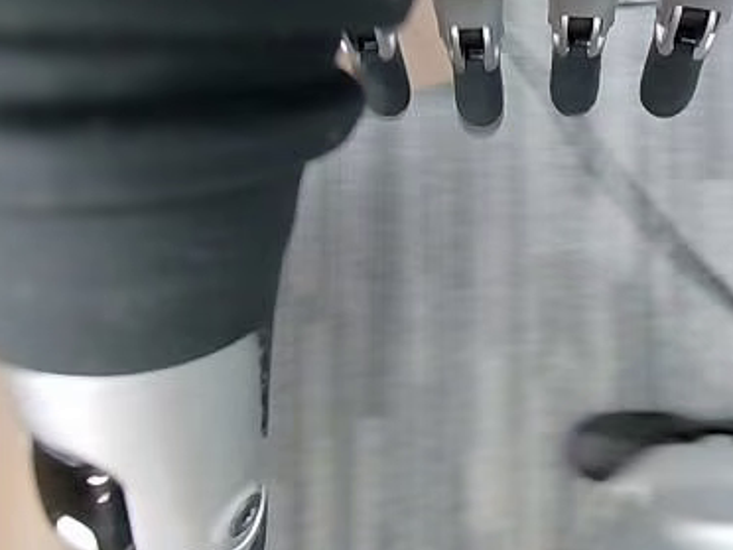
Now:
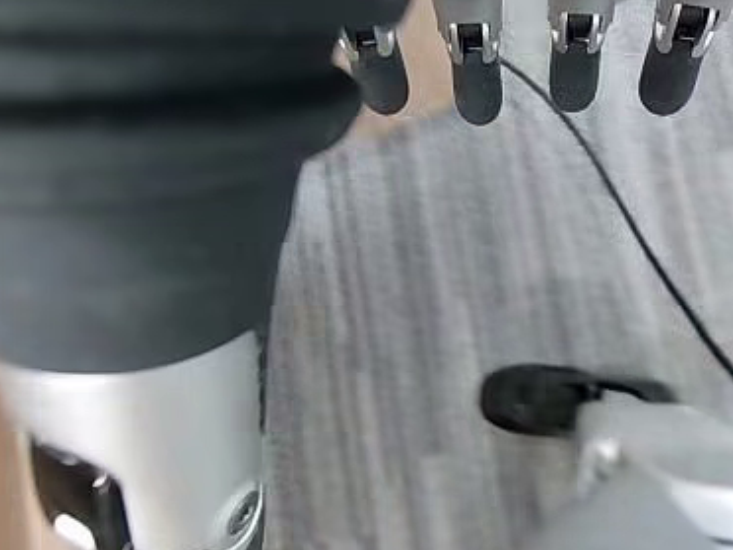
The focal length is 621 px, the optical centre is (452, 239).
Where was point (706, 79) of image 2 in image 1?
[705, 98]
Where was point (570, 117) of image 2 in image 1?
[566, 118]
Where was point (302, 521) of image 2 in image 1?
hidden
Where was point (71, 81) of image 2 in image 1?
on the gripper
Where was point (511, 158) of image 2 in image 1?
[499, 150]
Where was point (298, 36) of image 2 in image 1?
on the gripper
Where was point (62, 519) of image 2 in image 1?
on the gripper
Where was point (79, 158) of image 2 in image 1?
on the gripper
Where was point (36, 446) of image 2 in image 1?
on the gripper
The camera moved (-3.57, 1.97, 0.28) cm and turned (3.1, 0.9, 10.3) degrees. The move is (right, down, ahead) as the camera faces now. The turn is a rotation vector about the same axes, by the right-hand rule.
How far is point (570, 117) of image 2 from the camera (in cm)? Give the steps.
Match in image 1: (566, 118)
Lens distortion: small
Corrected for the turn = (566, 118) rotated by (-3.1, -0.9, -10.3) degrees = (535, 135)
Disparity in x = 535 - 570 = -35 px
Pixels from centre = 535 - 452 = 83 px
Depth = (focal length * move right - pixels from centre * move ahead) / disparity = (621 * (-3.57) - 83 * 0.28) / (-35) = (-2216.97 - 23.24) / (-35) = -2240.21 / (-35) = 64.0 cm
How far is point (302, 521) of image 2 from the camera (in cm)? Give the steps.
Match in image 1: hidden, so can't triangulate
Depth by eye ≈ 62.9 cm
